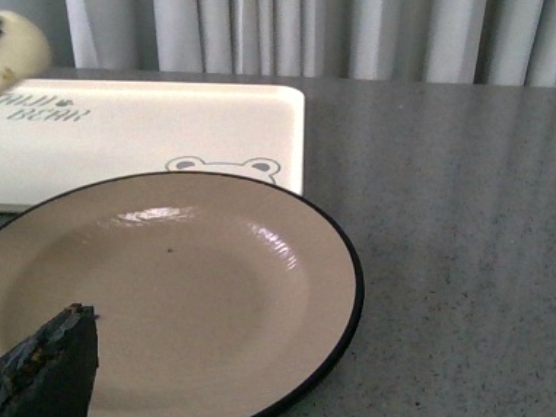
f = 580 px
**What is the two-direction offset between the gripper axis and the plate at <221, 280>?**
left by 0.040 metres, down by 0.148 metres

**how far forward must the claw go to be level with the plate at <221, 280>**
0.195 metres

